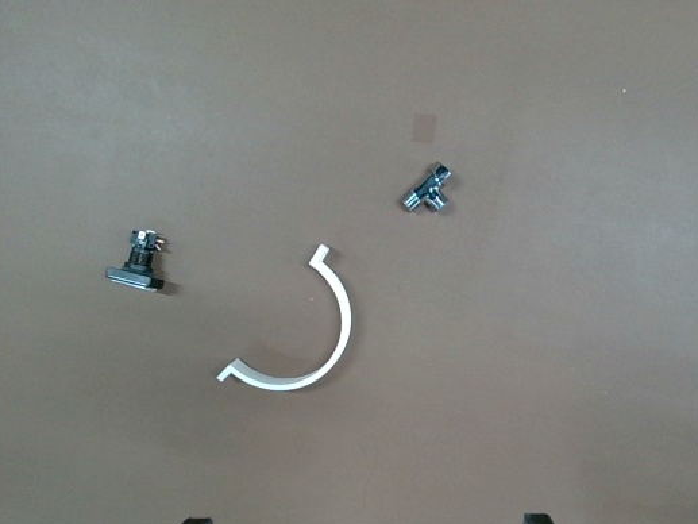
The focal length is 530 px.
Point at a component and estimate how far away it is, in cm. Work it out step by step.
Pixel: (137, 273)
Edges: (135, 231), (135, 286)
Size in pixels = 286 − 231 = 55 px
True size ≈ 6.2 cm
Depth = focal length × true size / size in pixels = 530 × 6.2 / 55 = 59.7 cm
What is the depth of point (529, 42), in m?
0.546
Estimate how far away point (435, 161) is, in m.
0.567
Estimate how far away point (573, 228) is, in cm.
57.4
